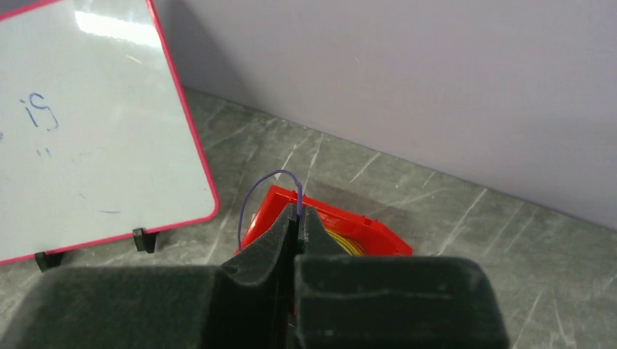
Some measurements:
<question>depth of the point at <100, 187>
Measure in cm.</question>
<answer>Approx. 41.5 cm</answer>
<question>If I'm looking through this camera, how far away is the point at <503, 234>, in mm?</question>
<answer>Approx. 392 mm</answer>
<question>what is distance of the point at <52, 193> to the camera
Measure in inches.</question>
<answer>Approx. 16.6 in</answer>
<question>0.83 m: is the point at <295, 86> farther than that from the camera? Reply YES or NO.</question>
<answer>NO</answer>
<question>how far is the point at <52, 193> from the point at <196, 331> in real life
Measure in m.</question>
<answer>Approx. 0.520 m</answer>
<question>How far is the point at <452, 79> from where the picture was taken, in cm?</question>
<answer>Approx. 30.2 cm</answer>
